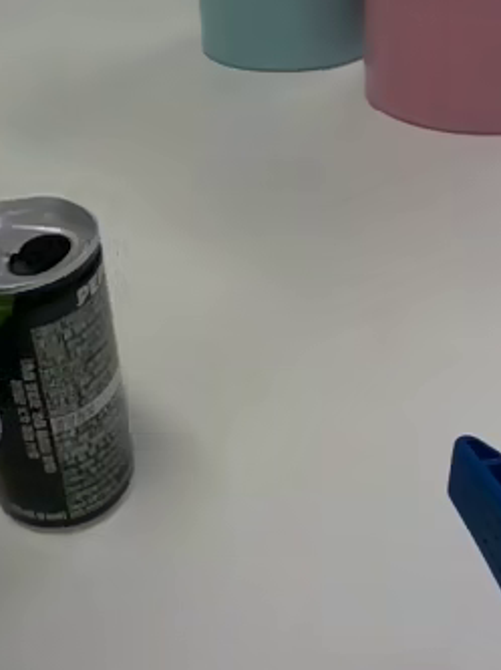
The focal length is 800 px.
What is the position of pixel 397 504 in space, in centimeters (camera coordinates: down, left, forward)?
(5.7, -4.9, 28.4)

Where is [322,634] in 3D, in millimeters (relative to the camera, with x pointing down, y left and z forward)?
(87, -20, 247)

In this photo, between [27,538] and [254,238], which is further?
[254,238]

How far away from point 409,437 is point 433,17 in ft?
0.947

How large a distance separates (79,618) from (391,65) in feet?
1.322

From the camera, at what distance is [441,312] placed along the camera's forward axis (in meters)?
0.368

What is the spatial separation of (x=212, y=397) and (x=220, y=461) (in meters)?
0.034

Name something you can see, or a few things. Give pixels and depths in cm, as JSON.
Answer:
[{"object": "can", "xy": [39, 365], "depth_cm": 22.9}]

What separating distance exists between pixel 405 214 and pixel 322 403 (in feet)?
0.514

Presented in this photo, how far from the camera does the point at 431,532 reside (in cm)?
27.5

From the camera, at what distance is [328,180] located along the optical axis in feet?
1.536

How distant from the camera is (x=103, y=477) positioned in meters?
0.271

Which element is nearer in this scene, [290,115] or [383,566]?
[383,566]

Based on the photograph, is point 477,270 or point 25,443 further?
point 477,270

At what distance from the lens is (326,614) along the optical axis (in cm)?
25.2

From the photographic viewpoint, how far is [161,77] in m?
0.613

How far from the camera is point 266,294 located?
381 mm

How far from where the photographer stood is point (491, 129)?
1.662ft
